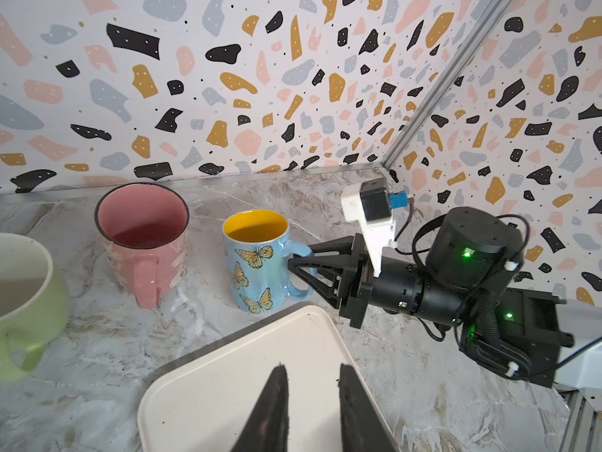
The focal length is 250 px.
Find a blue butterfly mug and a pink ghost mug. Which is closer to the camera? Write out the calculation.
Blue butterfly mug: at (256, 231), depth ≈ 34.8 cm
Pink ghost mug: at (140, 214), depth ≈ 31.5 cm
Compare the depths: 31.5 < 34.8
Closer: pink ghost mug
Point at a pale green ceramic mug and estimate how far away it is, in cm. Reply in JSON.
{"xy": [23, 317], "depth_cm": 21.5}
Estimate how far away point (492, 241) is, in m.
0.223
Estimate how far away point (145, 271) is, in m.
0.255
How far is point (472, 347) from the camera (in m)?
0.257
